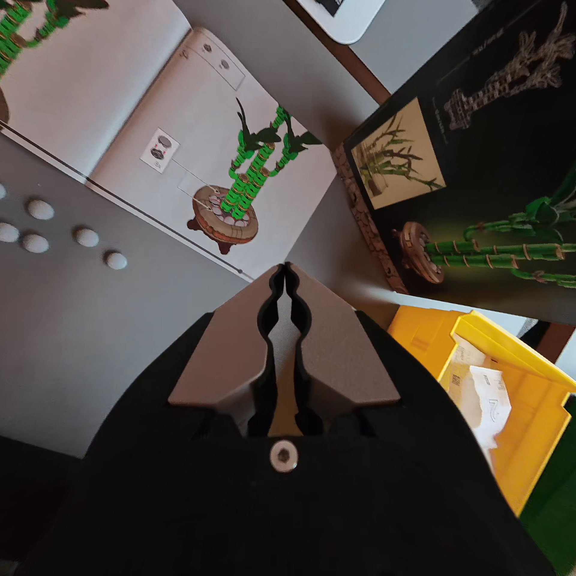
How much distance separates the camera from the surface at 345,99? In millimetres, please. Estimated at 271 millimetres.
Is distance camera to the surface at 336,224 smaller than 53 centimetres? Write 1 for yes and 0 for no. 1
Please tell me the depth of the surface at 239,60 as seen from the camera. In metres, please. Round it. 0.24 metres.
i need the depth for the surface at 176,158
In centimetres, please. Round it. Depth: 23 centimetres.
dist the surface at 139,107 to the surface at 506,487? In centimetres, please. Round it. It comes to 57 centimetres.
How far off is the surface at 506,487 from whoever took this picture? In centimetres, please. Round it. Looks like 29 centimetres.
